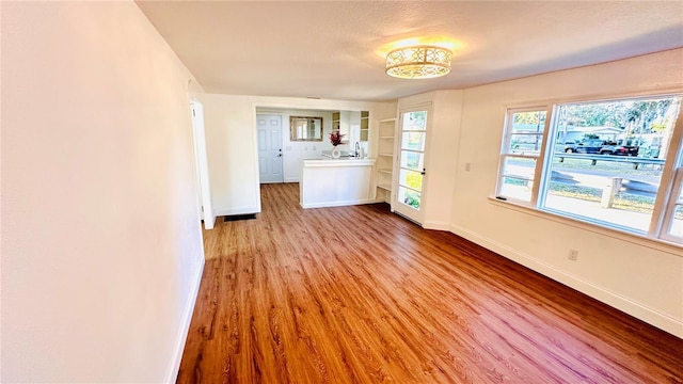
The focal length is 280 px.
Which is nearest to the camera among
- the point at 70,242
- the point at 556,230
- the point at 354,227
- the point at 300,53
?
the point at 70,242

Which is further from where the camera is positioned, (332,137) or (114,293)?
(332,137)

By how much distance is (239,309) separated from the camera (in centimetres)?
244

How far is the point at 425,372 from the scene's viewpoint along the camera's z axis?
1.82 meters

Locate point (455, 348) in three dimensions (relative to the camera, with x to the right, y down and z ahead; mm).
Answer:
(824, 1134, 2033)

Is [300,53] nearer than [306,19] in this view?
No

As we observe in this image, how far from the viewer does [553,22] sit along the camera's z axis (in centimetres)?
166

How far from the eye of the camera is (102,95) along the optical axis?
108 centimetres

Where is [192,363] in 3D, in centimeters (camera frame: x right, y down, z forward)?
(-100, 115, 188)

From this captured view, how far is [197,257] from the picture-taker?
293 cm

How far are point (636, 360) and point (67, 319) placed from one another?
10.3 feet

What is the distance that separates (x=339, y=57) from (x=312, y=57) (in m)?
0.24

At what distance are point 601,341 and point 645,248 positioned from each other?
90 cm

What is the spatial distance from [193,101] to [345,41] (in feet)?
7.35

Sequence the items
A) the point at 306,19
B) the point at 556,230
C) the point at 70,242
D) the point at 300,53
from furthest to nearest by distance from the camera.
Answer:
the point at 556,230, the point at 300,53, the point at 306,19, the point at 70,242

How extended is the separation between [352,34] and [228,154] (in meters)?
3.68

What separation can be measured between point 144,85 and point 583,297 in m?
3.94

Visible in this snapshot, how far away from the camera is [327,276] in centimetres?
302

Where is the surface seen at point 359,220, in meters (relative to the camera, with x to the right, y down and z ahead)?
(0.31, 0.50, 4.99)

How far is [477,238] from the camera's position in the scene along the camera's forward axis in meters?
3.95

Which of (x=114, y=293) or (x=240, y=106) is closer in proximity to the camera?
(x=114, y=293)

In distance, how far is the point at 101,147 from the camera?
105 centimetres

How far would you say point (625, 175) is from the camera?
2.50m
